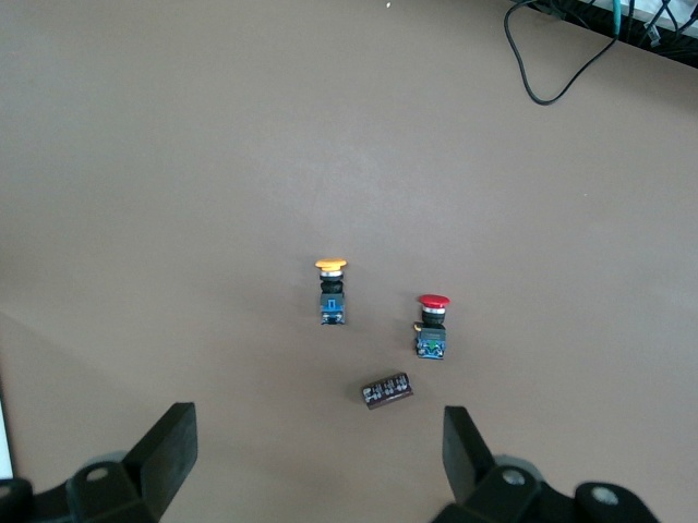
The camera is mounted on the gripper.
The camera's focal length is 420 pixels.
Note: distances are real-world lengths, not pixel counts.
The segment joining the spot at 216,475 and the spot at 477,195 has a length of 51.4 cm.
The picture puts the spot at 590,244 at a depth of 54.7 cm.
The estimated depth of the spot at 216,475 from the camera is 57.3 cm.
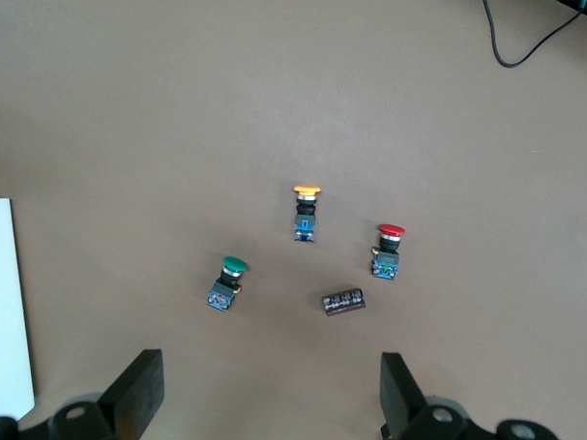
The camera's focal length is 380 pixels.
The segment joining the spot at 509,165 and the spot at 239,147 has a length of 40.5 cm.
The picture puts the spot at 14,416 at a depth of 58.8 cm.
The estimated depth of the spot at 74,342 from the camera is 61.8 cm.
